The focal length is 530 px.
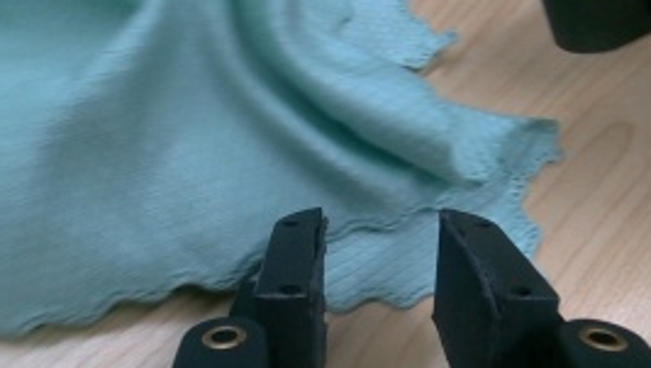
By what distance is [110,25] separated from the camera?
98 mm

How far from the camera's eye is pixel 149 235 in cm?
10.4

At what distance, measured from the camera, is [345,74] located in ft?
0.316

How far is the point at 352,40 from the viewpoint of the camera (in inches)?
6.14

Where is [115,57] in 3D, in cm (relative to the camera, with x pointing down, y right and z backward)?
(-1.9, -3.2, -8.2)

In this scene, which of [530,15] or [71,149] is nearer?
[71,149]

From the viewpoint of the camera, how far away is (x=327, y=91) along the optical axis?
94 mm

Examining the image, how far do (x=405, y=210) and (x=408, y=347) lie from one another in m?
0.031

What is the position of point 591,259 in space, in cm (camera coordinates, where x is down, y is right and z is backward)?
(1.8, 6.4, -12.6)

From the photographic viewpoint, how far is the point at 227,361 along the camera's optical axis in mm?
62

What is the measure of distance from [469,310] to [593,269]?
0.063m

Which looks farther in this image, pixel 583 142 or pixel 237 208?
pixel 583 142

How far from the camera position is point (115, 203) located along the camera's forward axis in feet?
0.298

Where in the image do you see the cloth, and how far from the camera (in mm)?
(115, 140), 86 mm

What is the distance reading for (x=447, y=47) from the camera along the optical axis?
0.159 metres

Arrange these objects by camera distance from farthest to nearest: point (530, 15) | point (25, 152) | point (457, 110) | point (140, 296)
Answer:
point (530, 15)
point (457, 110)
point (140, 296)
point (25, 152)

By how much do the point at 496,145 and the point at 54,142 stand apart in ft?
0.326
